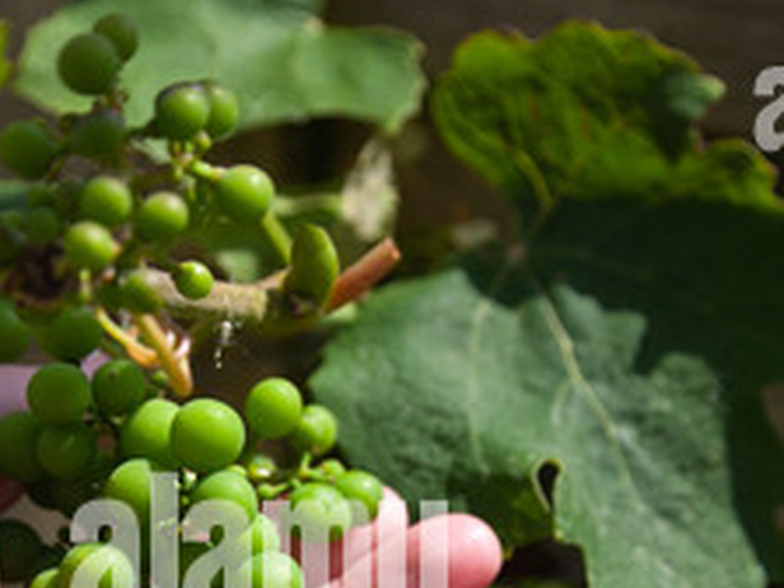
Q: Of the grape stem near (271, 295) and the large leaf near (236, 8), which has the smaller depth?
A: the grape stem
